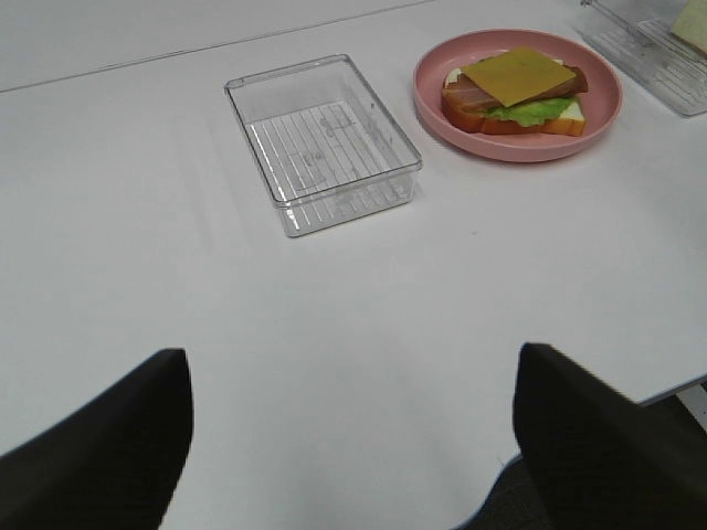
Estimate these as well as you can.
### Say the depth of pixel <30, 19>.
741 mm

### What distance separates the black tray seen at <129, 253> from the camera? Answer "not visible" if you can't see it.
not visible

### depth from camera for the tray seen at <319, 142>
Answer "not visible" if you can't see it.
559 mm

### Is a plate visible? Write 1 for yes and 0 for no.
1

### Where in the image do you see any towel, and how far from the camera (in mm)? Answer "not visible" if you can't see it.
not visible

